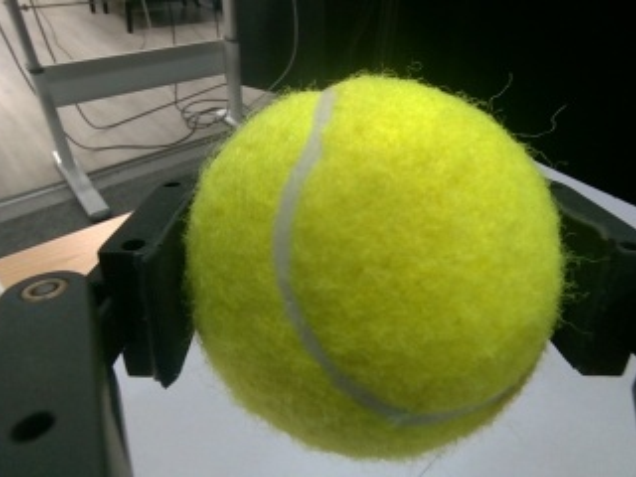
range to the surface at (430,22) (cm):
141
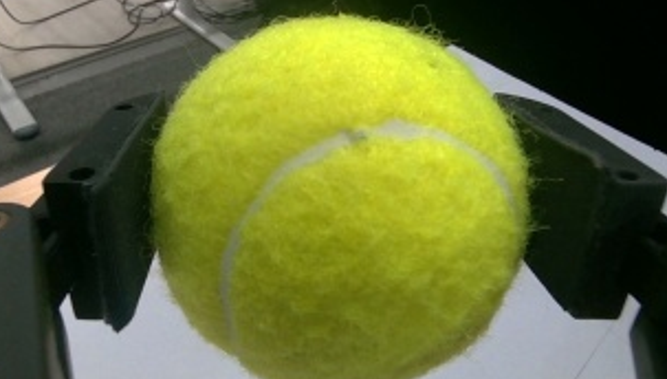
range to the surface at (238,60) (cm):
6
